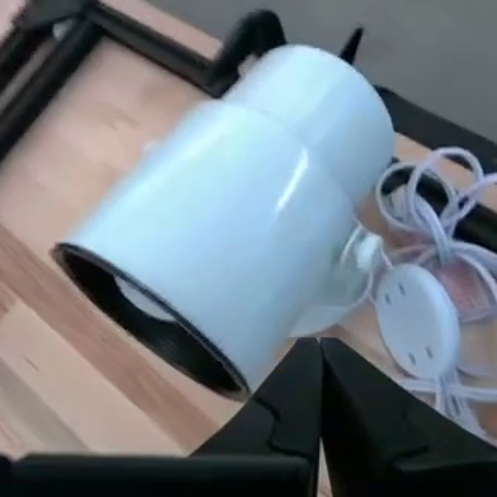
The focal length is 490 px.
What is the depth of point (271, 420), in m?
0.067
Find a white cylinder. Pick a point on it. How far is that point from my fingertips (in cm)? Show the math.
Where the fingertips would meet: pixel (319, 356), depth ≈ 10.9 cm
White cylinder: pixel (240, 196), depth ≈ 19.3 cm
Forward = object depth − fingertip depth = 19.3 − 10.9 = 8.4 cm
Right of the fingertips ≈ -2.3 cm
Down from the fingertips ≈ -4.9 cm
Distance = √(forward² + right² + down²) = √(8.4² + (-2.3)² + (-4.9)²) = 10.0 cm
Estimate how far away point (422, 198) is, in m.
0.323
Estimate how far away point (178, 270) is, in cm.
17.7
